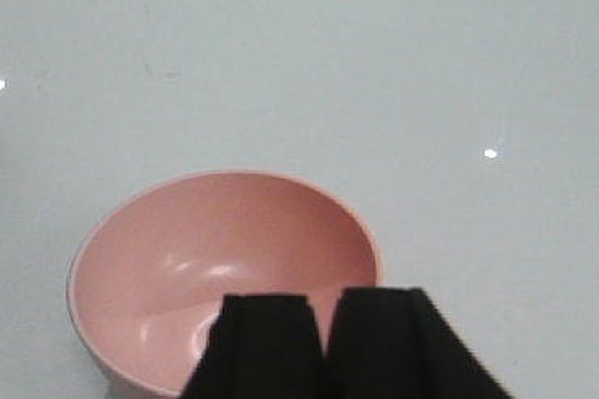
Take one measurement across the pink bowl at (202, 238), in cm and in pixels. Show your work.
Actual size: about 13.3 cm
Edges: (74, 323), (357, 222)
Size in pixels = sqrt((357 - 74)^2 + (323 - 222)^2) = 300 px
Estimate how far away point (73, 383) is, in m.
0.36
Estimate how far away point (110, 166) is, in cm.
49.2
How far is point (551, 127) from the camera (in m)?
0.54
